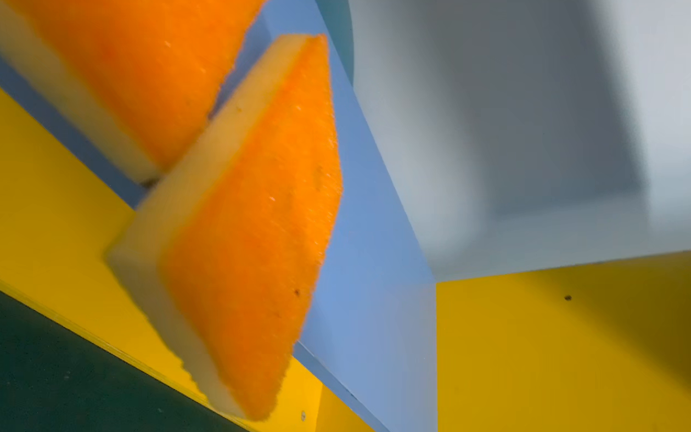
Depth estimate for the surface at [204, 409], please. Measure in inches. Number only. 10.7
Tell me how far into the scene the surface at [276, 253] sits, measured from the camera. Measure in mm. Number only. 115
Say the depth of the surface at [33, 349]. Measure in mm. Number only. 177
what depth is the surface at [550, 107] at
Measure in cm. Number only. 42.3
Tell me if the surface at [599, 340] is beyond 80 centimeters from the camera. No
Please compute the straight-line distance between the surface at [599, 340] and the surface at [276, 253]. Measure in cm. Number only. 35.0
